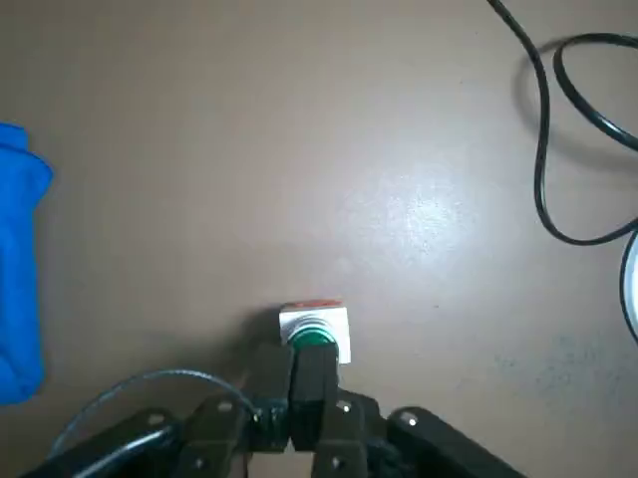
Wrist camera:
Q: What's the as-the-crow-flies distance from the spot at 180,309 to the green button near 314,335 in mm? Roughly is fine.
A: Somewhere around 112 mm.
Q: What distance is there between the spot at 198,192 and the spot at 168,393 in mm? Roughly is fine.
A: Straight line: 135 mm.
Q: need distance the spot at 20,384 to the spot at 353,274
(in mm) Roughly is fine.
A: Estimated: 220 mm.
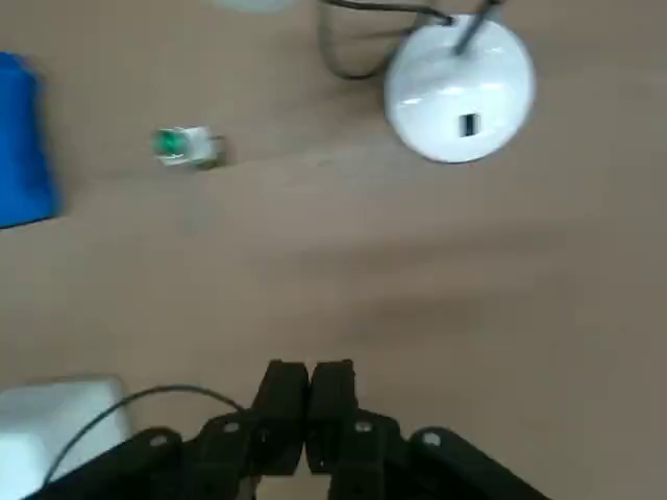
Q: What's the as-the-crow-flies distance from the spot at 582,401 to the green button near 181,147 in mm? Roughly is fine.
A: Somewhere around 498 mm.
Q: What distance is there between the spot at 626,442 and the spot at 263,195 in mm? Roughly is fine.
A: Straight line: 491 mm.
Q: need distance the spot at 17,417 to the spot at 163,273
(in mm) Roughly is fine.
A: Estimated: 196 mm.
